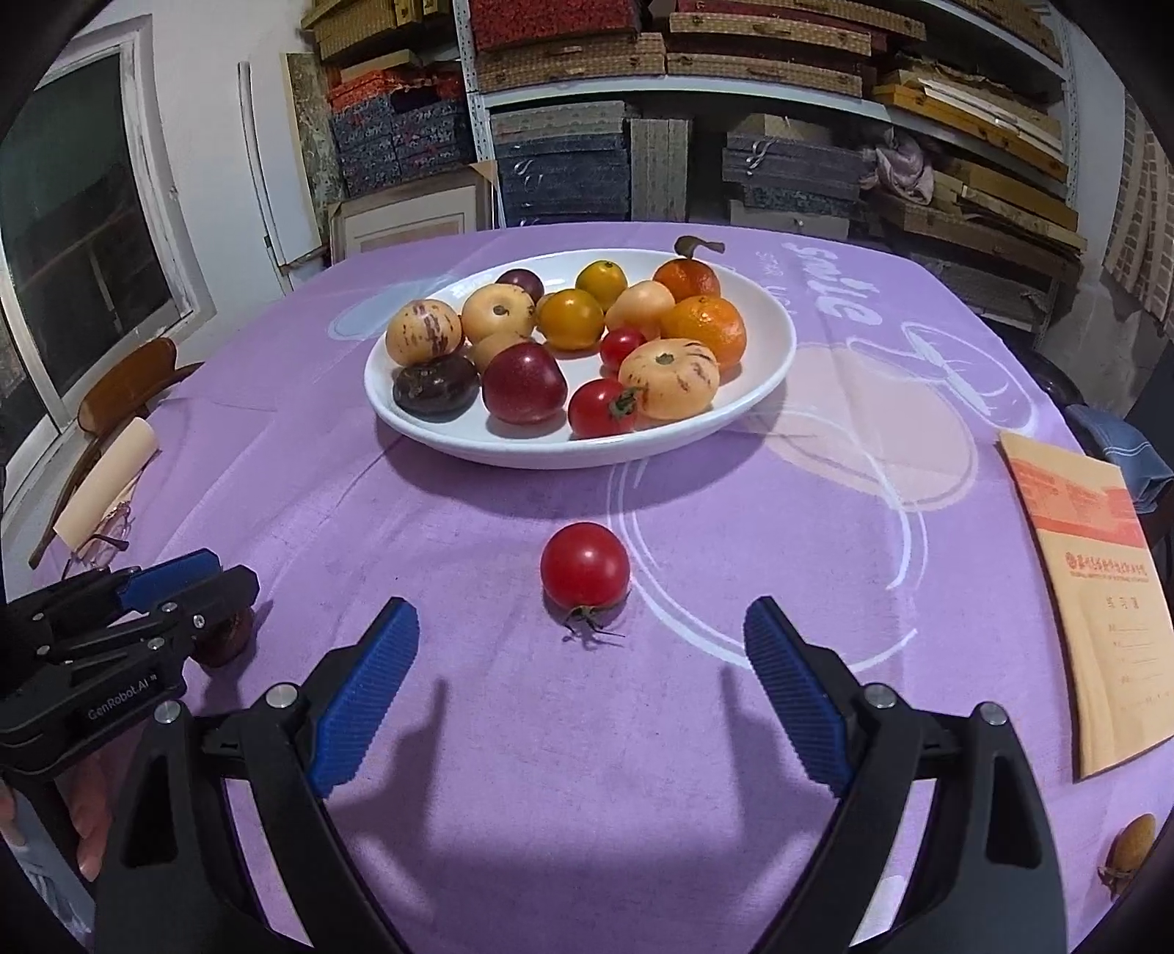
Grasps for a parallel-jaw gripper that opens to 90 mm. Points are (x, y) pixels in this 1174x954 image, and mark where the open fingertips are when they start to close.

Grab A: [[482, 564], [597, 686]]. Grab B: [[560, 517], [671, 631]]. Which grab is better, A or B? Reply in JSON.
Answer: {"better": "B", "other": "slips"}

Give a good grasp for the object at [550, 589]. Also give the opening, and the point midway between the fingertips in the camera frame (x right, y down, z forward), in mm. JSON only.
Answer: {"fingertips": [[514, 594], [657, 574]], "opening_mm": 53, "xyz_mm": [2, 37, 160]}

